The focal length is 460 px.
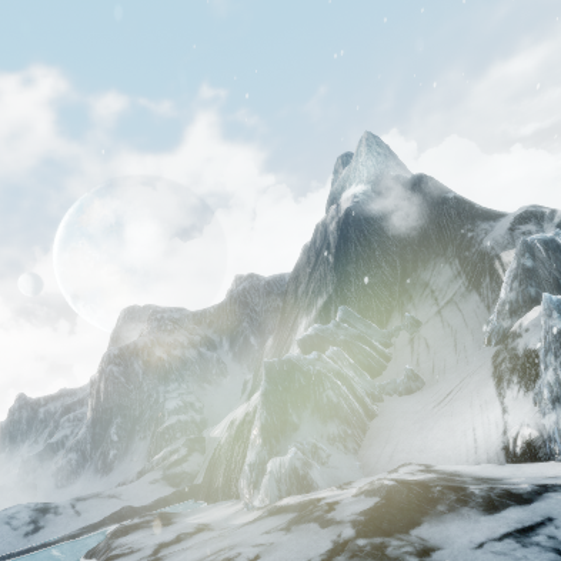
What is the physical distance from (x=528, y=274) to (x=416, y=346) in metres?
8.78

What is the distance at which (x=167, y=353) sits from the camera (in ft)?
238

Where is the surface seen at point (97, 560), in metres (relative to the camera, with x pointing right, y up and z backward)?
(-8.20, -12.64, -18.15)

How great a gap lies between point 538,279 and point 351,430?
1310 cm

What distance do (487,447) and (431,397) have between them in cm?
646

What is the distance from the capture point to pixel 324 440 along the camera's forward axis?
23032 millimetres

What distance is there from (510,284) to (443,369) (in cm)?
588

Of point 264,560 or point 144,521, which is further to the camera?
point 144,521

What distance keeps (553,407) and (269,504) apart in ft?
39.2

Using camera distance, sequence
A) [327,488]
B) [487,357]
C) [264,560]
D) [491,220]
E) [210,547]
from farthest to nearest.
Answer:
[491,220]
[487,357]
[327,488]
[210,547]
[264,560]

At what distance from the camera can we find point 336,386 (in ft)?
85.0

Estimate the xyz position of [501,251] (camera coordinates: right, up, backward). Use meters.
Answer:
(15.48, 1.63, -35.88)

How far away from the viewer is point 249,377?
2159 inches

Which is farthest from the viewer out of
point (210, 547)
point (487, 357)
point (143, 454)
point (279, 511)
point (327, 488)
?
point (143, 454)

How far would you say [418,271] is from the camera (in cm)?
4176

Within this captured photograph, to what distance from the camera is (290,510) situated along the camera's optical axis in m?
14.8

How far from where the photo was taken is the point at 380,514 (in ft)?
36.0

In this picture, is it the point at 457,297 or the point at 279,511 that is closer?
the point at 279,511

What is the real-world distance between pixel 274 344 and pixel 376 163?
2461 cm

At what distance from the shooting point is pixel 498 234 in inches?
1496

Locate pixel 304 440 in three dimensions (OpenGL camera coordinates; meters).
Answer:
(1.20, -8.39, -23.15)

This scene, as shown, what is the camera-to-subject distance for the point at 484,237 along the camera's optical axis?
39.1 m
